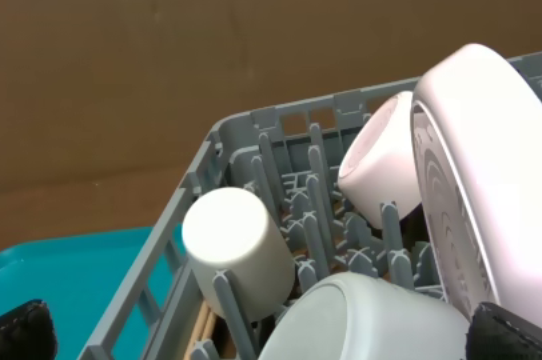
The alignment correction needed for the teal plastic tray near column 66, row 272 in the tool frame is 9 inches left and 9 inches down.
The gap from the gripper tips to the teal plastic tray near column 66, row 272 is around 18 inches.
